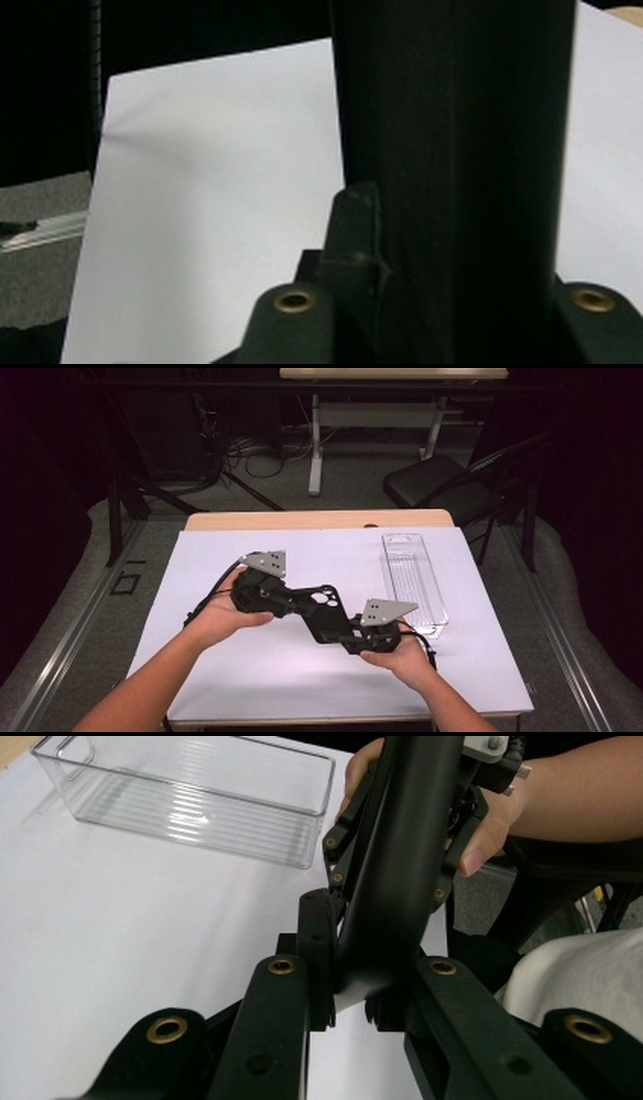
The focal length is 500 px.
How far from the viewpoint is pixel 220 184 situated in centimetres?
32.0

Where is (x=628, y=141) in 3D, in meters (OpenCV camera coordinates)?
(0.203, -0.028, 0.309)

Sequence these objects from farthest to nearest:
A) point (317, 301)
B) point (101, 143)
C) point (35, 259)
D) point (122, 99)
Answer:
1. point (35, 259)
2. point (122, 99)
3. point (101, 143)
4. point (317, 301)

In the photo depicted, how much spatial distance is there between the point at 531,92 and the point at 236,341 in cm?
19.9

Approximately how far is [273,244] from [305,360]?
0.211 metres

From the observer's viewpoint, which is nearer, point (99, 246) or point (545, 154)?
point (545, 154)

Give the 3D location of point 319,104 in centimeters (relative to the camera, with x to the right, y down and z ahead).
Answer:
(-0.1, -6.1, 39.3)

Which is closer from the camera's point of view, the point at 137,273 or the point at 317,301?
the point at 317,301

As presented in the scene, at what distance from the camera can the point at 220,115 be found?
15.49 inches

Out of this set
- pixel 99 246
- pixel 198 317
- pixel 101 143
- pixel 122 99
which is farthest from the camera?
pixel 122 99

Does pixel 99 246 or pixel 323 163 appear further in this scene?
pixel 323 163

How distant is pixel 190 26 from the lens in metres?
0.966

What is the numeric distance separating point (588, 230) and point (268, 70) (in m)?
0.307

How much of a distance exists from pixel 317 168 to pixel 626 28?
36.0cm

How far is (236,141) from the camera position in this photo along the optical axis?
0.361 metres

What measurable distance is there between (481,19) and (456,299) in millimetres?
31

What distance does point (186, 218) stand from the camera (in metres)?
0.296

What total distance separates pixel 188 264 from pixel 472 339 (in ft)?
0.738

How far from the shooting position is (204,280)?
0.254m

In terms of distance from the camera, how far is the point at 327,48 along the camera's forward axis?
479 millimetres

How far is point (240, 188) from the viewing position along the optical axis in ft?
1.027

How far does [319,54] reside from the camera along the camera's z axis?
47.5cm

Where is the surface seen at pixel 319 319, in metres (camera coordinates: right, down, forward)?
(0.000, 0.019, 0.068)
